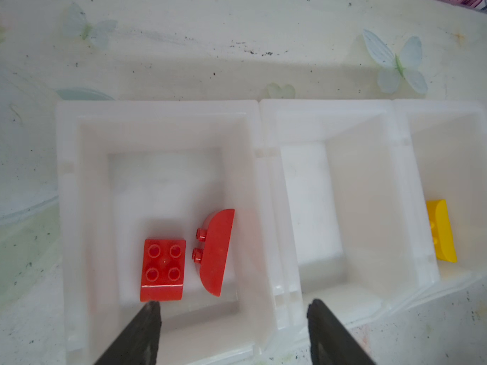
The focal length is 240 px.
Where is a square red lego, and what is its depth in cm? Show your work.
Location: (163, 269)
Edges: (161, 301), (164, 239)
Size in pixels = √((164 − 161)² + (301 − 239)²) = 62 px
Physical size ≈ 4.6 cm
Distance = focal length × physical size / size in pixels = 240 × 4.6 / 62 = 17.8 cm
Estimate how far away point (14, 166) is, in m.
0.183
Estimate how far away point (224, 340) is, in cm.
17.7
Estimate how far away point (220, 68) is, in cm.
24.4
